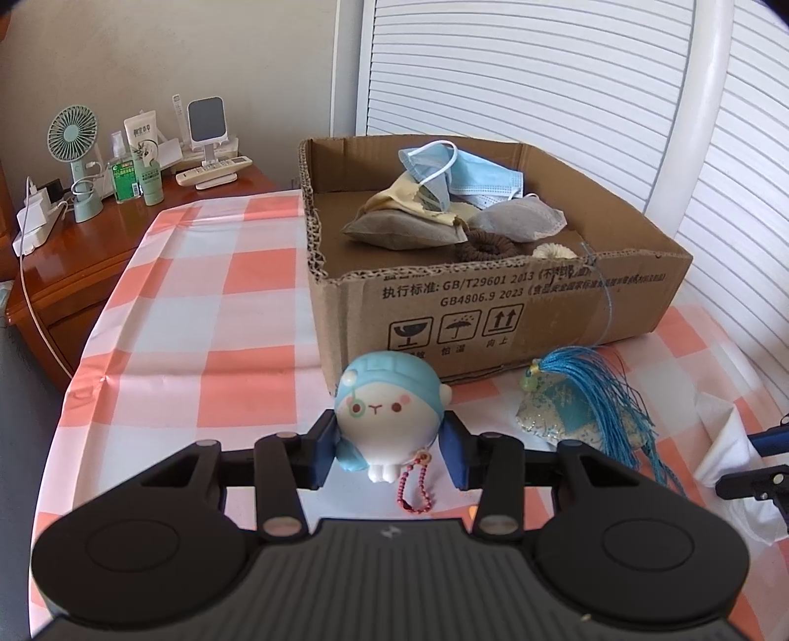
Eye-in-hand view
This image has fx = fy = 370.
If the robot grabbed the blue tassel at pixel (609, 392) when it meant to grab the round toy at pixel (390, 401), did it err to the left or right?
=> right
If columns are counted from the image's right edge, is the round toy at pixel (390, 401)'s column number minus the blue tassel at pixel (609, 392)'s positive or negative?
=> positive
